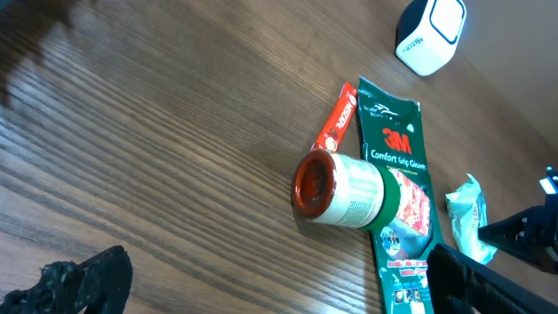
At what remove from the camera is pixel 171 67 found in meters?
0.258

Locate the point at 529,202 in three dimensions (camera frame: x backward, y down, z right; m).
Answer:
(-0.606, 0.097, 0.536)

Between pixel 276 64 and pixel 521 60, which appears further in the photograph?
pixel 521 60

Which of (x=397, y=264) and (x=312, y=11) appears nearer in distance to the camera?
(x=397, y=264)

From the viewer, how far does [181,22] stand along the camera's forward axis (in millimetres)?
280

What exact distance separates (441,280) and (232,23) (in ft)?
1.017

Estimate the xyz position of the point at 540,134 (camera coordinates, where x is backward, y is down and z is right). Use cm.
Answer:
(-80.3, -6.3, 74.2)

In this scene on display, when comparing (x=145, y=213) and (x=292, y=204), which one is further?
(x=292, y=204)

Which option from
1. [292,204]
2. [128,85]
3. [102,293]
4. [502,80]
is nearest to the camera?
[102,293]

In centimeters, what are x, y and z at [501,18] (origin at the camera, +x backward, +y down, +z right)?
(-58.4, -28.5, 45.8)

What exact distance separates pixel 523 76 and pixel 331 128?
655 millimetres

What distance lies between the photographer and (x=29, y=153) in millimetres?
185

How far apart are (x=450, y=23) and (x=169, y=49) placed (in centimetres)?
45.2

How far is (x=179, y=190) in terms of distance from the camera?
0.229 metres

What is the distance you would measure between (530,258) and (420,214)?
0.507 feet

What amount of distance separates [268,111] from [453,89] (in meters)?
0.468

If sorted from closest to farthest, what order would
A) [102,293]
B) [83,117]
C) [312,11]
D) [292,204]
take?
[102,293] → [83,117] → [292,204] → [312,11]

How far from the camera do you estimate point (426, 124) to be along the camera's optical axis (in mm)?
475

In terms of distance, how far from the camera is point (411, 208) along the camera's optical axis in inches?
12.35

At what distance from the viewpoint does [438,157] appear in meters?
0.462

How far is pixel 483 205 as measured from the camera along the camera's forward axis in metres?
0.412

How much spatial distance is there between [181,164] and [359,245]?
204 millimetres

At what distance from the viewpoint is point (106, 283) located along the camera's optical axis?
0.080m
